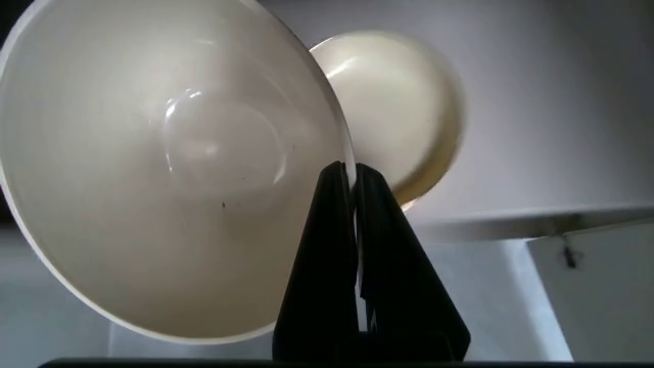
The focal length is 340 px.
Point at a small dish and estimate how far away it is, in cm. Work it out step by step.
Pixel: (399, 97)
Edge pixels: (368, 30), (435, 183)
Size in the image = √((435 − 368)² + (183 − 30)²) = 167 px
Real size ≈ 13.7 cm
Depth = focal length × real size / size in the image = 340 × 13.7 / 167 = 27.9 cm
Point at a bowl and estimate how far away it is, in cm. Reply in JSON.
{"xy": [203, 144], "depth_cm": 18.1}
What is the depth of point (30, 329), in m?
0.556
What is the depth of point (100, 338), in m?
0.675
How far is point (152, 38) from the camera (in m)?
0.149
